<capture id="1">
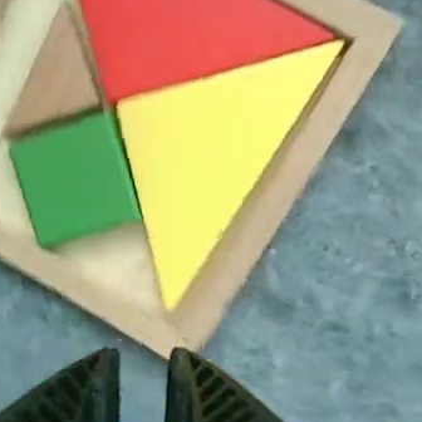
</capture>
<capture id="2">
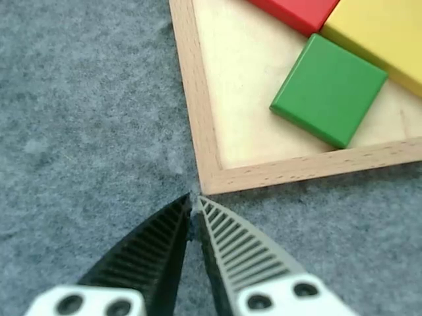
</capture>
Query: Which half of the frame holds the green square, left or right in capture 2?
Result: right
